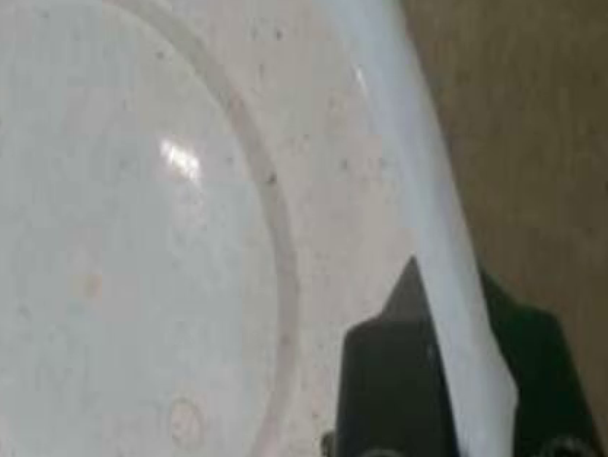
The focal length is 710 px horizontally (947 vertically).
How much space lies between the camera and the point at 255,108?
172mm

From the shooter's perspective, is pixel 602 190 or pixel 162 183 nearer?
pixel 162 183

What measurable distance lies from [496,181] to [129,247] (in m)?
0.60

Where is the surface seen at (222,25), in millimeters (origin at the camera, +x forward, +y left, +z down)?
(171, 19, -36)

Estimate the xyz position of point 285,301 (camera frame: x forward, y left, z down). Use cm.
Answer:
(17.5, 0.4, 1.3)

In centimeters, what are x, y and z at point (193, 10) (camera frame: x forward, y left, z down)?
(17.3, 2.6, -3.9)

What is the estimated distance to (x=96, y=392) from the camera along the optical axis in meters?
0.20

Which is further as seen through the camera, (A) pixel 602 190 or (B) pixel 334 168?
(A) pixel 602 190

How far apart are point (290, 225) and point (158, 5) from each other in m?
0.05

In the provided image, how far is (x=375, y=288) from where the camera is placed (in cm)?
16.5

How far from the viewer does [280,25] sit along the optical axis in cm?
16.4

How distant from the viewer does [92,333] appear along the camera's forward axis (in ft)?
0.64

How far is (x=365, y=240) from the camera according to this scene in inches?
6.48

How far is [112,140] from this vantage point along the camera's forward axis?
7.30 inches

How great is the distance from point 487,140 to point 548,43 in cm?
9.7

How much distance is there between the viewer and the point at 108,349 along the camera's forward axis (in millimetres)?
195

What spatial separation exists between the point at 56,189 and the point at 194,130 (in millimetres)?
43

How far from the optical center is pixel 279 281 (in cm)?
17.5

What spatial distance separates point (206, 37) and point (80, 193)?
0.156 ft
